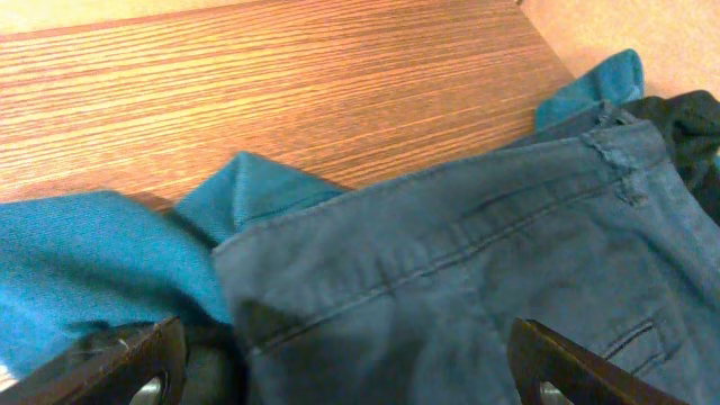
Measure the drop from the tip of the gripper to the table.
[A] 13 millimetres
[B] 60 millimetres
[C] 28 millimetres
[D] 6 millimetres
[B] 60 millimetres
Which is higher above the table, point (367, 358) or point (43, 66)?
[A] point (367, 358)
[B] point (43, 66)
[A] point (367, 358)
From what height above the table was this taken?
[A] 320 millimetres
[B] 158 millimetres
[B] 158 millimetres
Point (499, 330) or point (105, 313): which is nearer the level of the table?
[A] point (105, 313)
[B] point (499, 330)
[A] point (105, 313)
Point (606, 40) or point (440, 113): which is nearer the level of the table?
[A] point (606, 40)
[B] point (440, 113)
[B] point (440, 113)
